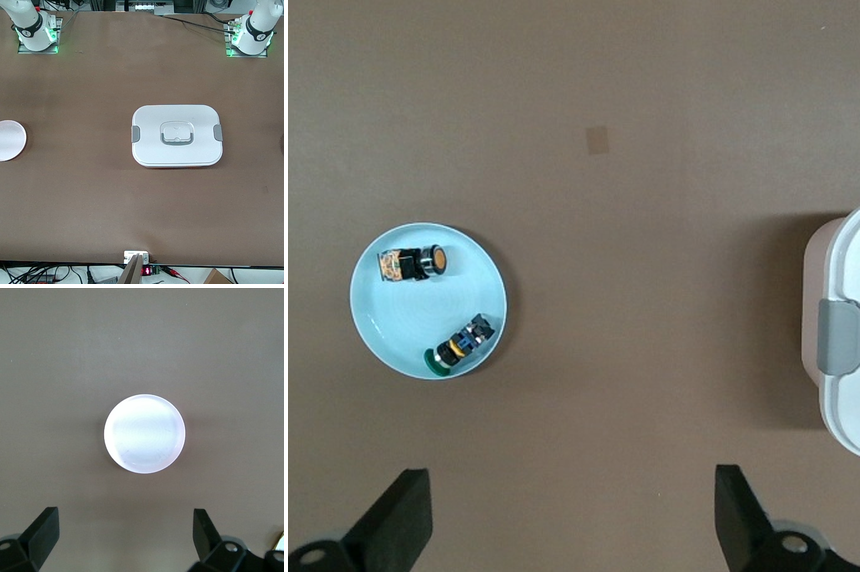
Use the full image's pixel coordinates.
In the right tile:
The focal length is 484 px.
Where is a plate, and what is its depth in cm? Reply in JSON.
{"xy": [393, 319], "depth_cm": 57.7}
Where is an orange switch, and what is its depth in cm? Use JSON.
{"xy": [412, 265], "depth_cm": 53.5}
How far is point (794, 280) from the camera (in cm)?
54.7
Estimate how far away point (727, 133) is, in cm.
52.5
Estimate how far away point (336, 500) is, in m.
0.62
